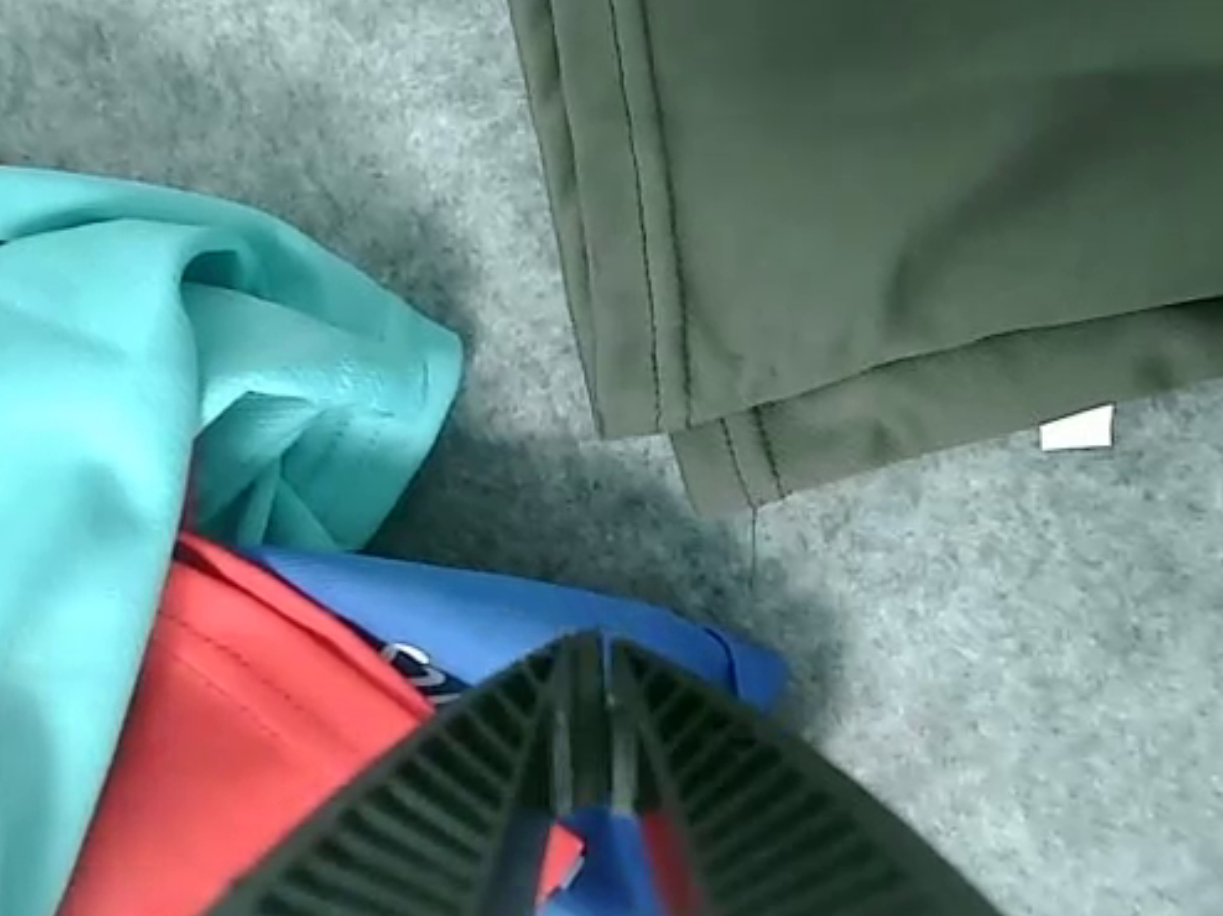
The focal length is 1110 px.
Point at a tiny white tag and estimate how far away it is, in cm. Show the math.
Location: (1078, 427)
Edges: (1037, 431), (1111, 426)
Span in pixels = √((1111 − 1037)² + (431 − 426)²) = 74 px
Real span ≈ 1.4 cm
Depth = focal length × real span / span in pixels = 1110 × 1.4 / 74 = 21.0 cm
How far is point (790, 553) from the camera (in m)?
0.241
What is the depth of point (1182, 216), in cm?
20.9
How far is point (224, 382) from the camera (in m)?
0.183
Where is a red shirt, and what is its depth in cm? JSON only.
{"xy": [229, 793], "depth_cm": 19.3}
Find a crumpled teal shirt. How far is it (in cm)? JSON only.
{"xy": [107, 446], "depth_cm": 17.2}
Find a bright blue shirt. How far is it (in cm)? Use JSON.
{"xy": [479, 615], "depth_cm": 20.4}
